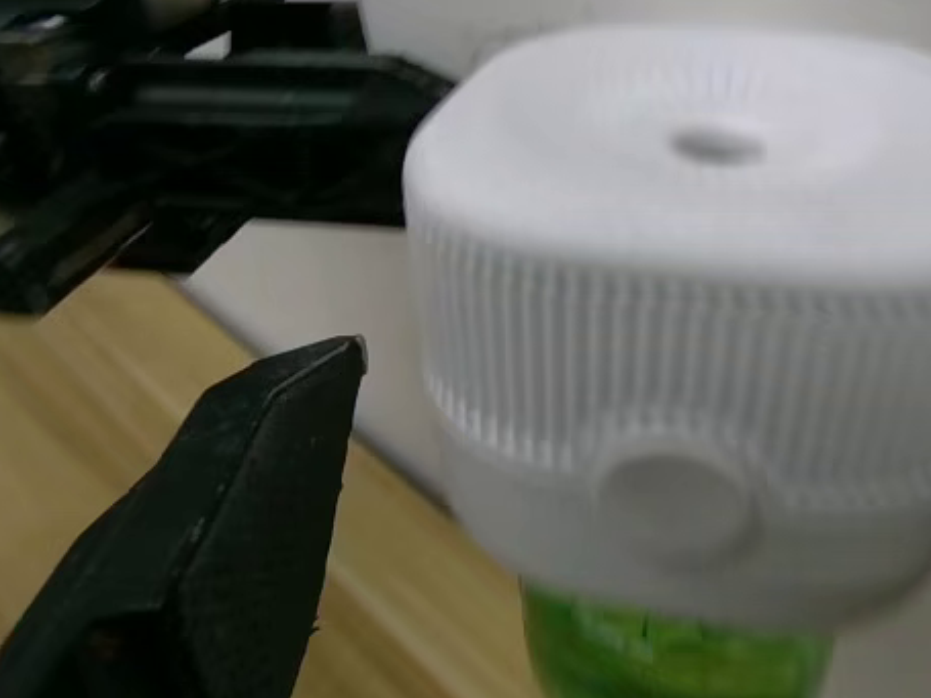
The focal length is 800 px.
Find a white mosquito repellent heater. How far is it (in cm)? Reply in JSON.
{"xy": [723, 265], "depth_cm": 6.1}
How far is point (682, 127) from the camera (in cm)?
8.2
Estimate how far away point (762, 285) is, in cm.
6.1
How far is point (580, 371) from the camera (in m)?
0.067
